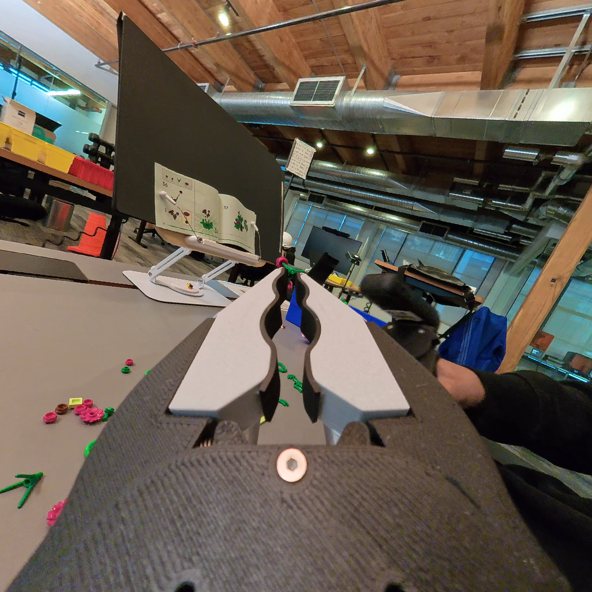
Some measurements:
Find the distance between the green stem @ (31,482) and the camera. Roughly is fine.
Maybe 14 cm.
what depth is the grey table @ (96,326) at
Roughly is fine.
Estimated at 32 cm.
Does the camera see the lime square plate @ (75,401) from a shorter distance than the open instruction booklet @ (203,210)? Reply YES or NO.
YES
